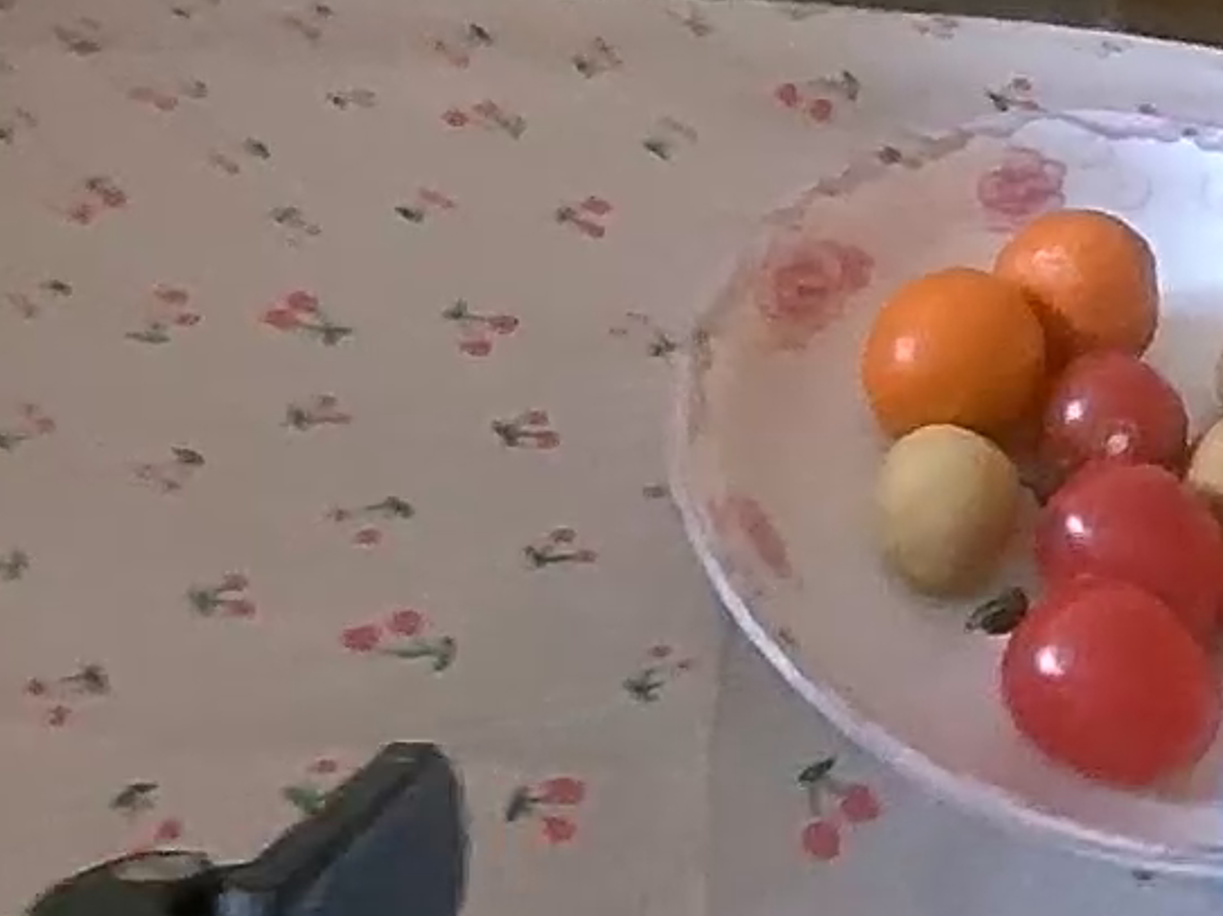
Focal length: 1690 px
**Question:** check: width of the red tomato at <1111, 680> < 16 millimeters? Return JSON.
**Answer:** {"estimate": false}

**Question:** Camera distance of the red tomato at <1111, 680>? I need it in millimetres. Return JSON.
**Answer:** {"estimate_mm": 259}

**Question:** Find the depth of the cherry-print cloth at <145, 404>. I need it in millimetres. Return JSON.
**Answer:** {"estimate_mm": 314}

